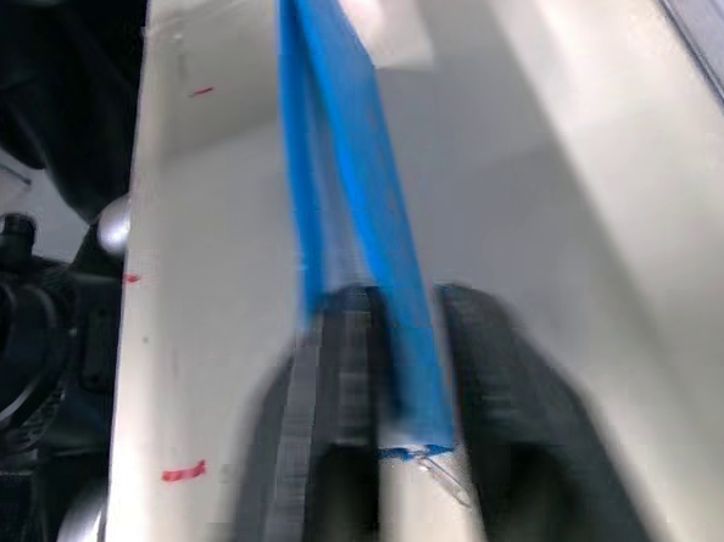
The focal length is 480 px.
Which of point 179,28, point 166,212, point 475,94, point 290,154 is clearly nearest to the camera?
point 290,154

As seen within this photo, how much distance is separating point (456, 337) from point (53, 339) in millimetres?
319

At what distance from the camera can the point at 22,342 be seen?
293mm

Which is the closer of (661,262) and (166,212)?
(661,262)

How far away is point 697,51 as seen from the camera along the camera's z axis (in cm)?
16.8

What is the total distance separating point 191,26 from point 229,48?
0.044 meters

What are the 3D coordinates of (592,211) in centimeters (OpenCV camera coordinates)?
(7.7, -2.0, 16.1)

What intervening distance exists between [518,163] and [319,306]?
4.72 inches

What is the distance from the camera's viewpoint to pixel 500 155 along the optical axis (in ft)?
0.587

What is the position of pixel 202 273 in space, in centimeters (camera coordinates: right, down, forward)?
(-7.1, 0.1, 21.4)

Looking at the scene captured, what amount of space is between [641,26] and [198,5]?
0.251 m

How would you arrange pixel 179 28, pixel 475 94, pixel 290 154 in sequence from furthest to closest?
1. pixel 179 28
2. pixel 475 94
3. pixel 290 154

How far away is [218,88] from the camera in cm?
25.8

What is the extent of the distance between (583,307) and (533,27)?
121mm

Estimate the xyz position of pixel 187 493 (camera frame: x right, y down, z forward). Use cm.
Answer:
(-6.6, 8.4, 17.9)

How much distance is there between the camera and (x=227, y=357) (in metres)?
0.194

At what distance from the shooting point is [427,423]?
0.287ft

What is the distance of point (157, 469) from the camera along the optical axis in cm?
18.7

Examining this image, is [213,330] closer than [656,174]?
No

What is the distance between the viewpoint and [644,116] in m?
0.166

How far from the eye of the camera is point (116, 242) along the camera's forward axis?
39.9cm

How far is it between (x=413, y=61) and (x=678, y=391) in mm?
162

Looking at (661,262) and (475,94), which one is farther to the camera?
(475,94)
